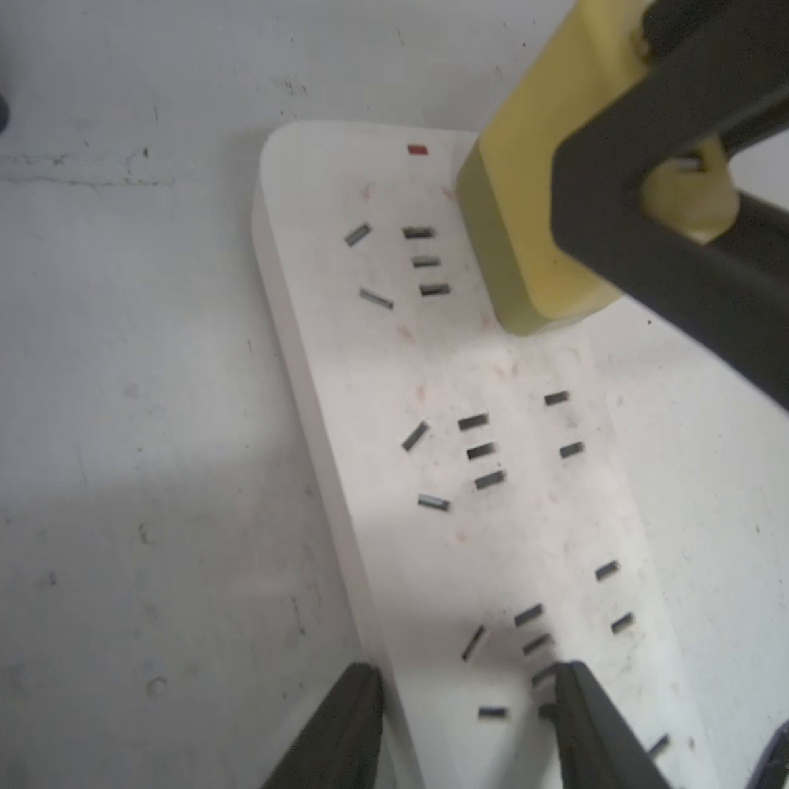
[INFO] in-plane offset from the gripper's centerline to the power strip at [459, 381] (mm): 8 right / 47 up
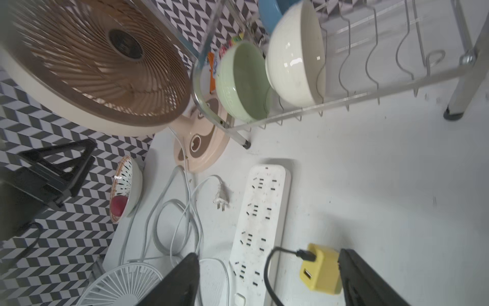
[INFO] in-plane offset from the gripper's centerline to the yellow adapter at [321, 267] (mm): 68 right / 84 down
